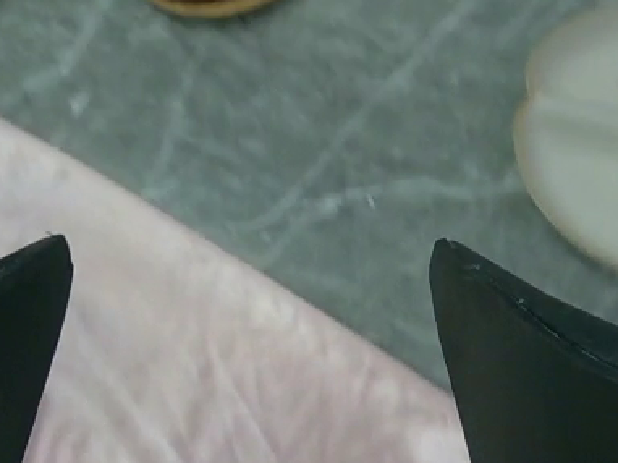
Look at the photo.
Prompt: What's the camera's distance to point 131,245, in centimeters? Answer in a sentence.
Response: Point 131,245 appears at a camera distance of 49.1 cm.

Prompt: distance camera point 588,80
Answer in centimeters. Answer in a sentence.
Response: The range from the camera to point 588,80 is 47.3 cm.

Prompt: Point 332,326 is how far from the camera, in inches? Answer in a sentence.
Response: Relative to the camera, point 332,326 sits at a depth of 18.3 in.

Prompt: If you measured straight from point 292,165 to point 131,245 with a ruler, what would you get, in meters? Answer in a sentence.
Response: Between point 292,165 and point 131,245, the distance is 0.139 m.

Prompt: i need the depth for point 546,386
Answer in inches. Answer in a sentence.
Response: The depth of point 546,386 is 3.6 in.

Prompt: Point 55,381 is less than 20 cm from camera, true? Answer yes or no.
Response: no

